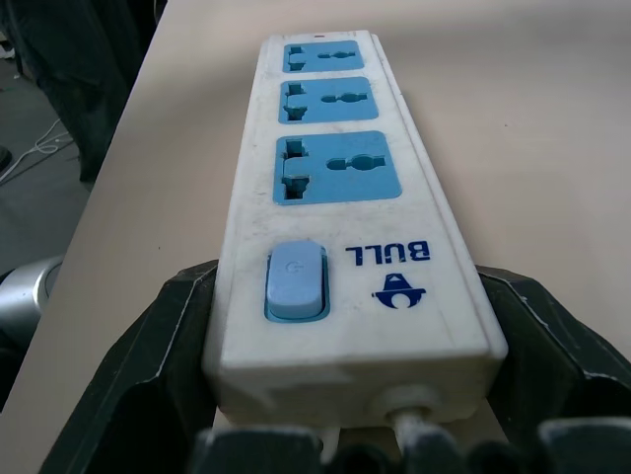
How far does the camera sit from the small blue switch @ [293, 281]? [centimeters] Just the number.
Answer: 7.3
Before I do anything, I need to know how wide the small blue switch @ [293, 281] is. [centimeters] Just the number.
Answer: 1.2
